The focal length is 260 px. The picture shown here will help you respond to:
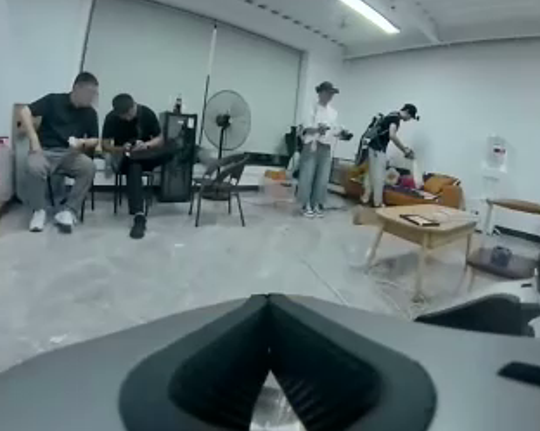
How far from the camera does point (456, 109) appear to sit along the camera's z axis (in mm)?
3067

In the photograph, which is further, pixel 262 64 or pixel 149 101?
pixel 262 64

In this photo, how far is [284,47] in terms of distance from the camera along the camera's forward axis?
12.193 ft

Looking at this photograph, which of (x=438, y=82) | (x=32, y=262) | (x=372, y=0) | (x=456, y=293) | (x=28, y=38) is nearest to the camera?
(x=32, y=262)

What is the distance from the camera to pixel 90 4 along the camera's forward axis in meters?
2.046

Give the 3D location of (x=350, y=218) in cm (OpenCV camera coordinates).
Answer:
(96.5, 5.9, 311.2)

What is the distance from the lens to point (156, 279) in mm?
1389

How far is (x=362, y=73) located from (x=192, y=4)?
10.170 ft

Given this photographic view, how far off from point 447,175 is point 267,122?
2869 mm

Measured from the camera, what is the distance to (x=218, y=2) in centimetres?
278.2

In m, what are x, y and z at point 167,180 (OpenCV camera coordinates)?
(-1.155, -0.362, 2.792)

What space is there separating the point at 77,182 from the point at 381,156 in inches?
138.90

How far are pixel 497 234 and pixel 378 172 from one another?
1819 millimetres

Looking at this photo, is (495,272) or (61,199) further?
(61,199)

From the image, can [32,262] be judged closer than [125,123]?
Yes

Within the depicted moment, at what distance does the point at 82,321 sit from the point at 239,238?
135.8cm

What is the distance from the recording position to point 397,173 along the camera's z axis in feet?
12.415

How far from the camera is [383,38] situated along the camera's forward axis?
3535 mm

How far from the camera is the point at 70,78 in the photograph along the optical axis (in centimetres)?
227.8

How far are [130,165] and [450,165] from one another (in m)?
3.960

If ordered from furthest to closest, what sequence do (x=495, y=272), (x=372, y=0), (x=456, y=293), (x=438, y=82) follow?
(x=438, y=82) > (x=372, y=0) > (x=456, y=293) > (x=495, y=272)

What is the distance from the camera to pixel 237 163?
224.3cm

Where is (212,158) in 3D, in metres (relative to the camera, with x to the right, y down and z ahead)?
(-0.819, -0.789, 3.552)
